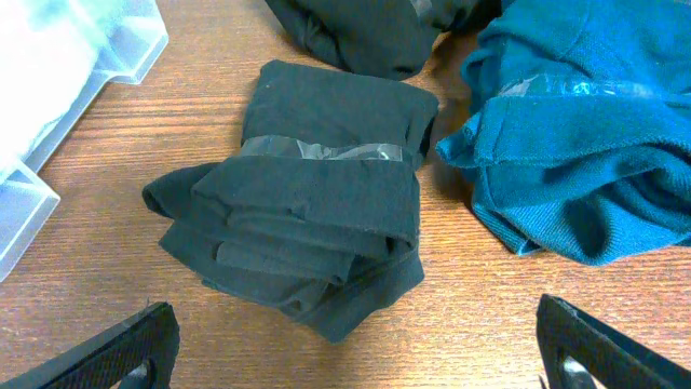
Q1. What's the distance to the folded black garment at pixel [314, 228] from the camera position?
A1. ~6.4 in

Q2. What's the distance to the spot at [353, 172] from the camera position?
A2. ~7.0 in

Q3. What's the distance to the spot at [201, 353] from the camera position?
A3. ~6.8 in

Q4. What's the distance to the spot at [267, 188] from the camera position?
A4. ~6.6 in

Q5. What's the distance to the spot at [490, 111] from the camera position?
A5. ~7.2 in

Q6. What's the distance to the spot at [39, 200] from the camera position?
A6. ~8.5 in

